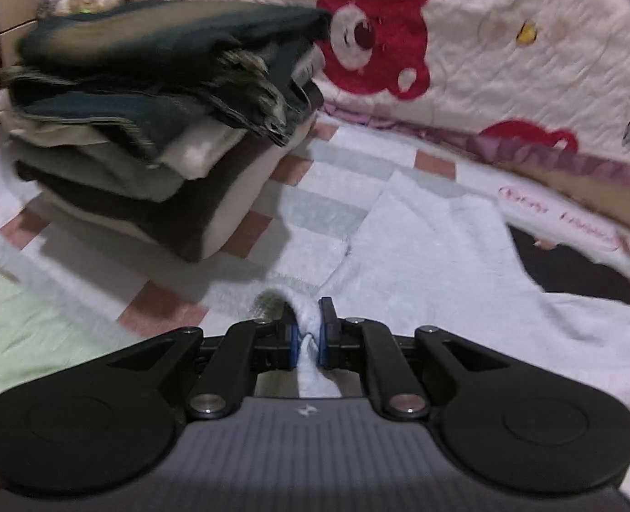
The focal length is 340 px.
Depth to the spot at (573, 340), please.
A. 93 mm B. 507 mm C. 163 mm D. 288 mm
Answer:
D. 288 mm
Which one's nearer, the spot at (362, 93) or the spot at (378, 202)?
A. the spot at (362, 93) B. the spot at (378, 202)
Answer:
B. the spot at (378, 202)
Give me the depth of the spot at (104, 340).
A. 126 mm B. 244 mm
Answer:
B. 244 mm
